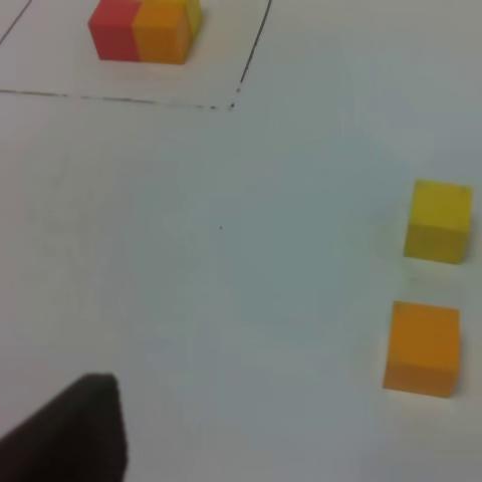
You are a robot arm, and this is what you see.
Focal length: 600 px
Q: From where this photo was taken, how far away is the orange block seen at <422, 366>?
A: around 346 millimeters
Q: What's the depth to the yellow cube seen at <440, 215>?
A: around 411 millimeters
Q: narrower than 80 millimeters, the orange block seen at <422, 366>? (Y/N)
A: Y
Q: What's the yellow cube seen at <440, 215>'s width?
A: around 40 millimeters
